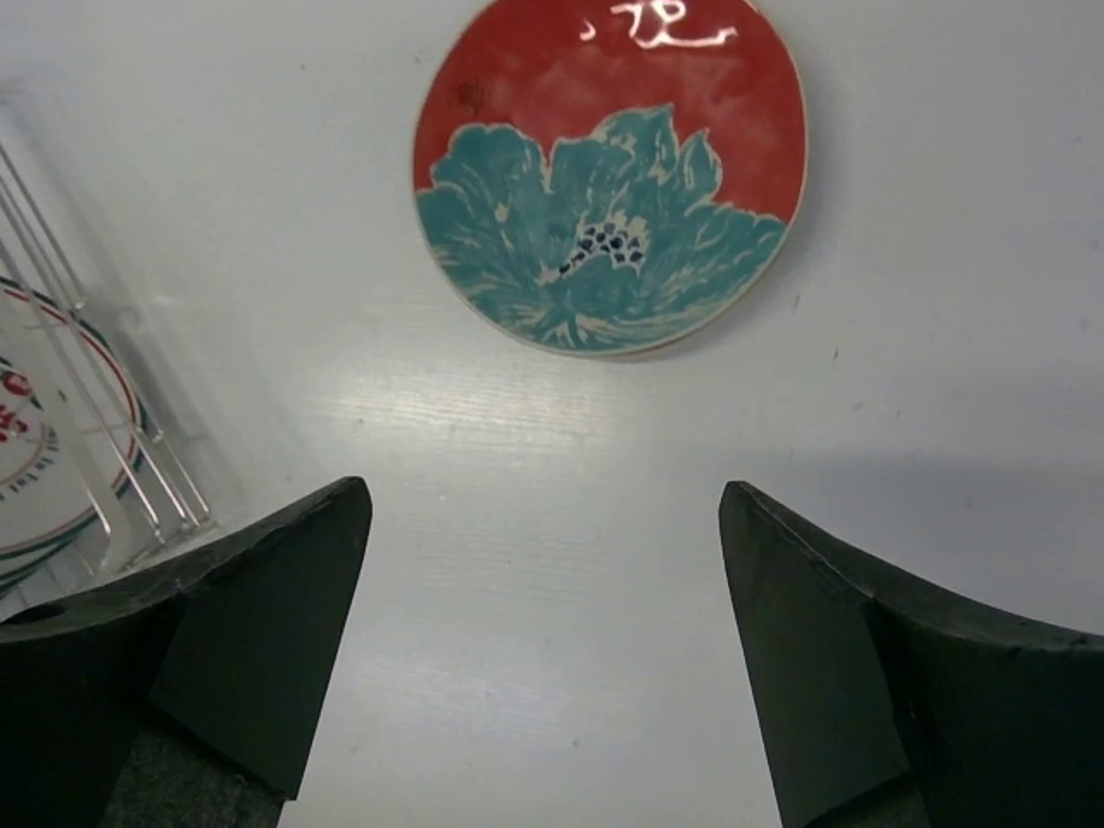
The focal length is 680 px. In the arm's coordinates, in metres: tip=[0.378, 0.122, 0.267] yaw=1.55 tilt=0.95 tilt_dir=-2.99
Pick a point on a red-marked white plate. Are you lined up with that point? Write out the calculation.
Red-marked white plate: at (35, 449)
Spot straight below the gripper: (662, 465)
Offset right in the image ~ -0.346 m
Offset up in the image ~ 0.010 m
Image right, in the arm's axes = (cos(yaw), sin(yaw)) = (cos(1.55), sin(1.55)) = (0.021, 1.000)
Image up, in the arm's axes = (-sin(yaw), cos(yaw)) = (-1.000, 0.021)
Move = offset right * image right + offset up * image up = -0.346 * (0.021, 1.000) + 0.010 * (-1.000, 0.021) = (-0.017, -0.346) m
New position = tip + move = (0.378, 0.122) + (-0.017, -0.346) = (0.361, -0.224) m
Length of the move = sqrt((-0.017)**2 + (-0.346)**2) = 0.346 m
Lined up (within 0.02 m)? 0.346 >= 0.02, so no
